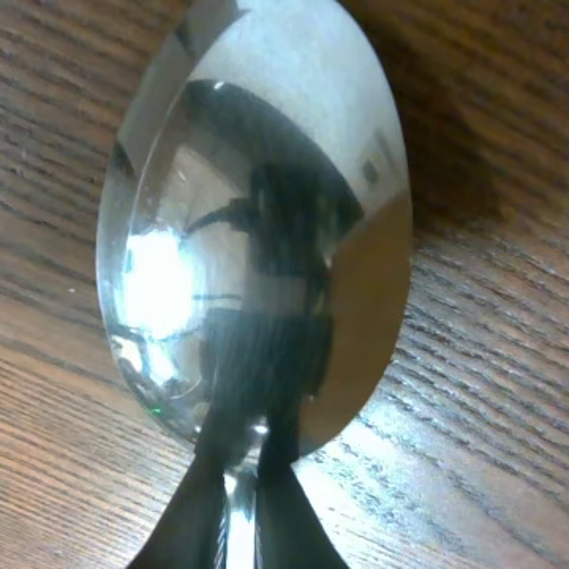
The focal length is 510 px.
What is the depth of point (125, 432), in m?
0.10
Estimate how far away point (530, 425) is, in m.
0.09
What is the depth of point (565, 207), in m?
0.07
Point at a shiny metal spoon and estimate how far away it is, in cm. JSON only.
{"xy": [253, 223], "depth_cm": 7.2}
